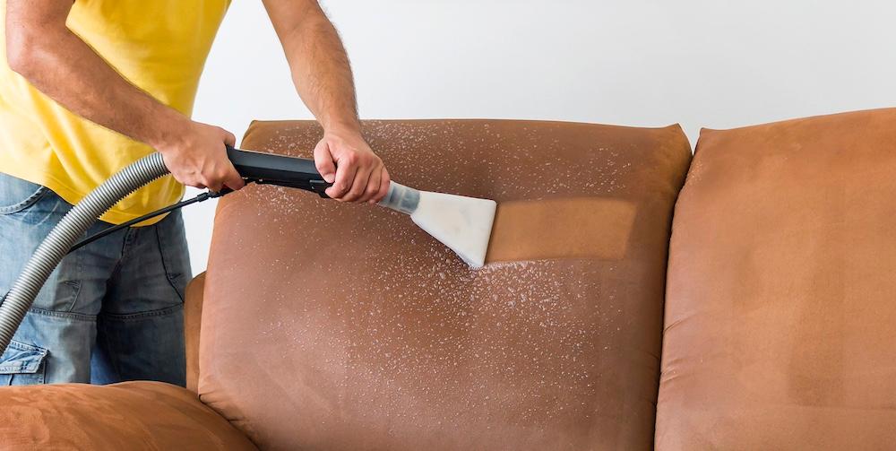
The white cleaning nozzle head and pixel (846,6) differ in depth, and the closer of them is the white cleaning nozzle head.
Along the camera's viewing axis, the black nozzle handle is 1.74 metres out.
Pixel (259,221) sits 1.95 metres from the camera.
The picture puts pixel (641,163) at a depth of 1.93 metres.
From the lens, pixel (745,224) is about 1.83 metres away.
